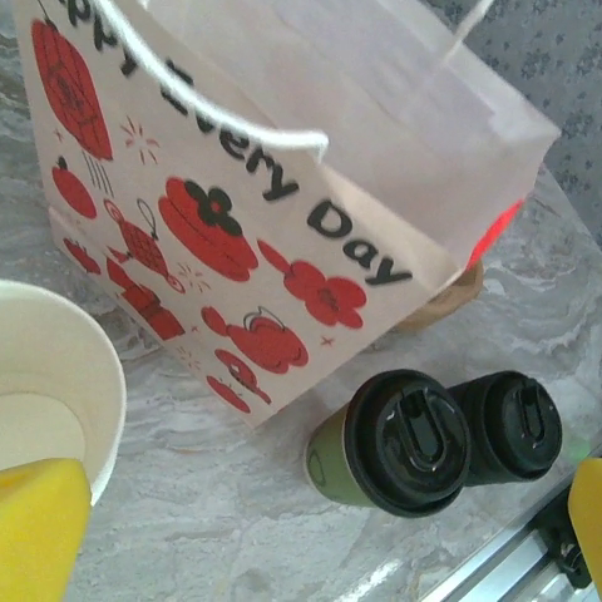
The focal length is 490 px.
Would denying that the stacked white cups at pixel x=4, y=403 is to the left of the coffee at pixel x=398, y=445 be a mistake?
A) no
B) yes
B
Which answer, left or right, is the mistaken side of the gripper where the stacked white cups at pixel x=4, y=403 sits in the camera view?
A) left
B) right
B
